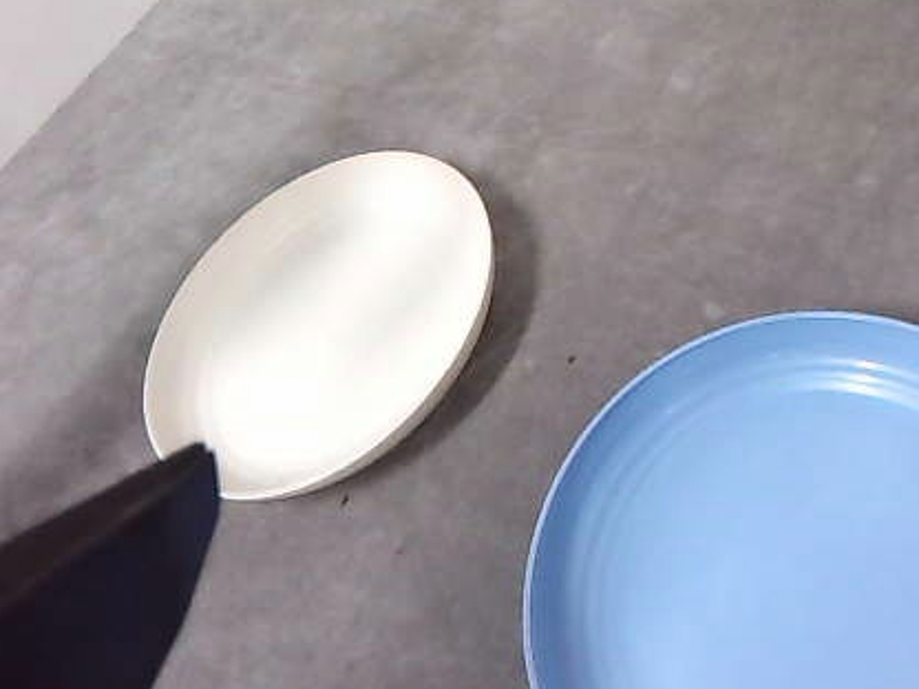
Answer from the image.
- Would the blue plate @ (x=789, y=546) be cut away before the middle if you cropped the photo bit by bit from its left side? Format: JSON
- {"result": "no"}
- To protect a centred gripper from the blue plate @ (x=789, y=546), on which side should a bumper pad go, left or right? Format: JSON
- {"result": "right"}
